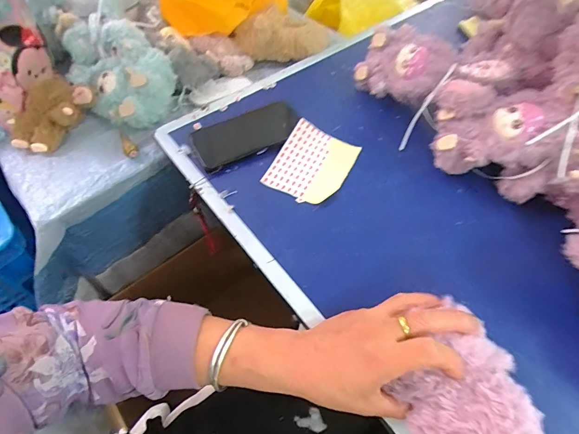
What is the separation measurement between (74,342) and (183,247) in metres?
0.375

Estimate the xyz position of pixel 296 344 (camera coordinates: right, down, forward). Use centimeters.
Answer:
(0.7, 11.7, 31.4)

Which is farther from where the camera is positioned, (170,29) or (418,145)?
(170,29)

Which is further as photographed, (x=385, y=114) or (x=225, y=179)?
(x=385, y=114)

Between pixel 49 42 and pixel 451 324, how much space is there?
79.8 cm

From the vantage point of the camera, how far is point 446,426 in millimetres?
262

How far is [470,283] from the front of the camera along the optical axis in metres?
0.381

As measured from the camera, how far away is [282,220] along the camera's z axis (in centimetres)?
43.2

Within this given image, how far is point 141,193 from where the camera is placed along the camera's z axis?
52.5 cm

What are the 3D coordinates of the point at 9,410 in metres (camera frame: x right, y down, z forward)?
(-0.197, 0.136, 0.241)

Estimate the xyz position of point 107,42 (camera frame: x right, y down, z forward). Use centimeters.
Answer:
(-28.7, -27.6, 53.8)

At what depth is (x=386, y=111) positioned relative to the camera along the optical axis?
0.536 meters

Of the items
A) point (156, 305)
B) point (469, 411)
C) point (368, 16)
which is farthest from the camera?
point (368, 16)

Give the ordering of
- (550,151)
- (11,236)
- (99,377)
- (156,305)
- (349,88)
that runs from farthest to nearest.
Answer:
1. (349,88)
2. (11,236)
3. (550,151)
4. (156,305)
5. (99,377)

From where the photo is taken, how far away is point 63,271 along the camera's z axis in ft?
1.792

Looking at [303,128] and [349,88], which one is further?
[349,88]

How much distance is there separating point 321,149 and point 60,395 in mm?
402

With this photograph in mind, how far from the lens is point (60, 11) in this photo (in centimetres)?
56.7

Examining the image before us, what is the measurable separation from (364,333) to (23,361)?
0.270 meters

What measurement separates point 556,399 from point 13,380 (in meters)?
0.459

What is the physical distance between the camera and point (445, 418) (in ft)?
0.866

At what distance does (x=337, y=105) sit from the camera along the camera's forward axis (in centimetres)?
55.8

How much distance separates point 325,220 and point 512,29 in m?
0.339
